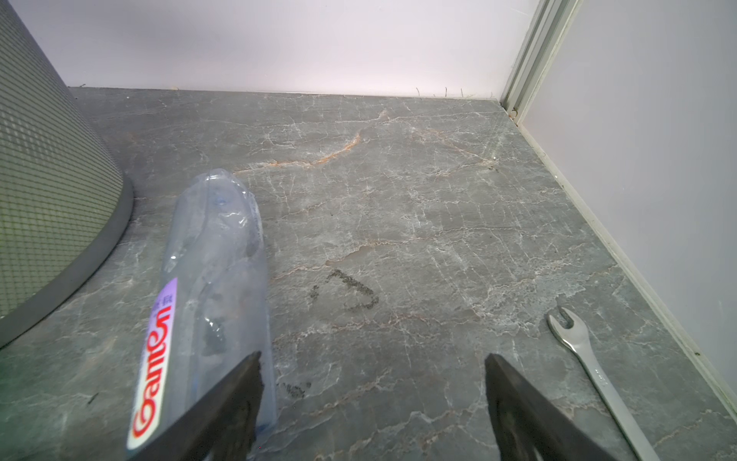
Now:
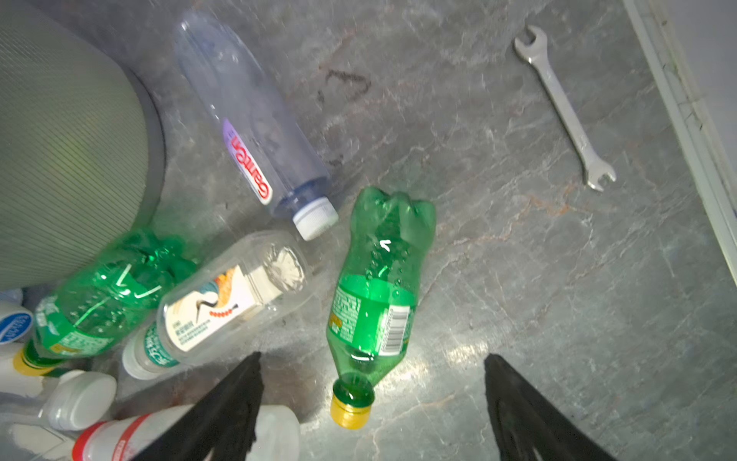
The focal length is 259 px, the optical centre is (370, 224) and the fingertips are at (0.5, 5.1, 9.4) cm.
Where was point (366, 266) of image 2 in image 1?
out of view
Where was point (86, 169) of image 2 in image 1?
out of view
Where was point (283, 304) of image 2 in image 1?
out of view
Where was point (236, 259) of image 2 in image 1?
out of view
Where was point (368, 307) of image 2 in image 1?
out of view
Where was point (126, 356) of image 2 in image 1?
out of view
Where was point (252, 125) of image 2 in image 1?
[202, 300]
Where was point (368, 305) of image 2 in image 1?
out of view
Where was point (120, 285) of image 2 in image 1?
out of view
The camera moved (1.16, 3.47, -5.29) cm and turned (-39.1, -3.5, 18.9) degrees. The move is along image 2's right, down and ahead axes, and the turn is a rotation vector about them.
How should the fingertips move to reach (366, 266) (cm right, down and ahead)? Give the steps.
Match in image 1: out of view, so can't triangulate
Estimated depth ≈ 17.4 cm
Right of the camera ≈ -0.3 cm
Down from the camera ≈ 2.6 cm
Offset = (right, down, depth) - fingertips = (-0.3, 2.6, 17.4) - (0.5, 5.1, 9.4) = (-0.8, -2.5, 8.0) cm
Would the fingertips close on that exact spot? no
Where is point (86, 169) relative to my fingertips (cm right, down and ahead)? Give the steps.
Match in image 1: out of view, so can't triangulate
Estimated depth ≈ 19.0 cm
Right of the camera ≈ -21.0 cm
Down from the camera ≈ -3.7 cm
Offset = (right, down, depth) - fingertips = (-21.0, -3.7, 19.0) - (0.5, 5.1, 9.4) = (-21.5, -8.8, 9.6) cm
Would the fingertips close on that exact spot? no
